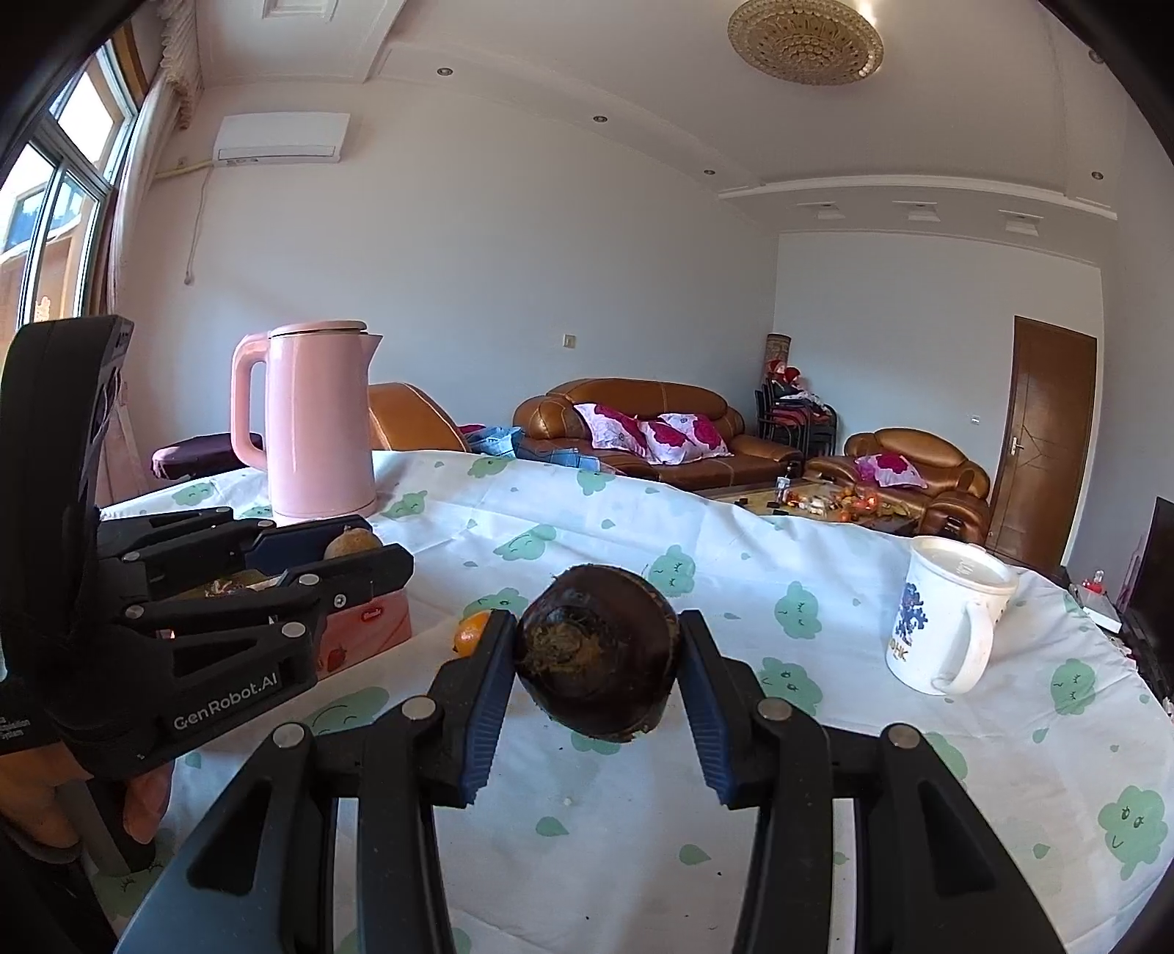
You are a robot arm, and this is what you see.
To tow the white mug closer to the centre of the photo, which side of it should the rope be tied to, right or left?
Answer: Left
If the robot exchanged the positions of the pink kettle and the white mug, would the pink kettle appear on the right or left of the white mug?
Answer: Right
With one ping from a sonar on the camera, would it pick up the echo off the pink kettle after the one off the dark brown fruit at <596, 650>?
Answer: Yes
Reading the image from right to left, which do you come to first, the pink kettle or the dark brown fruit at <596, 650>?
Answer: The dark brown fruit
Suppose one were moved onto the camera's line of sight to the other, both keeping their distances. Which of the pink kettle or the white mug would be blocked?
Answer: The pink kettle
